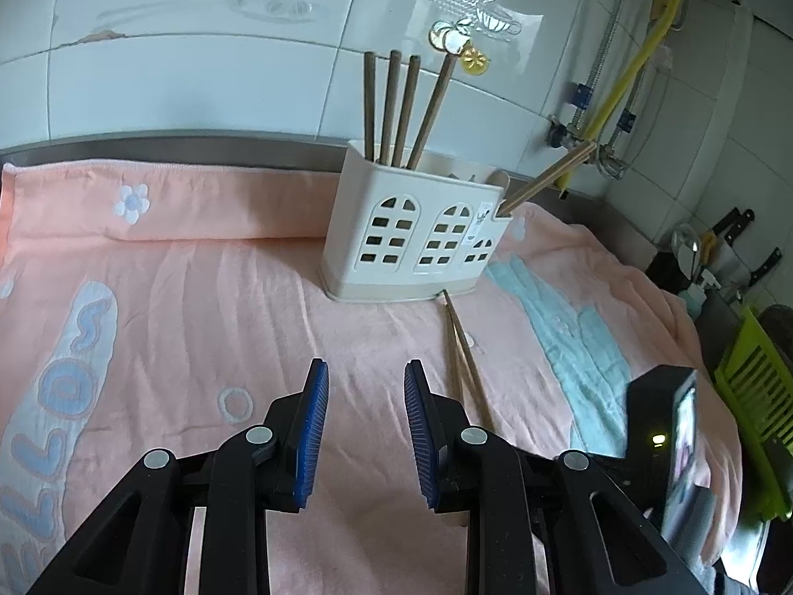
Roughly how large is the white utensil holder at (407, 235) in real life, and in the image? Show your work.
True size: about 15.5 cm
Edges: (403, 299), (433, 153)
Apparent size = sqrt((433 - 403)^2 + (299 - 153)^2) = 149 px
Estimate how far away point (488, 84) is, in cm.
38.7
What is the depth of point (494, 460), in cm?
6.6
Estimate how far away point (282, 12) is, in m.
0.260
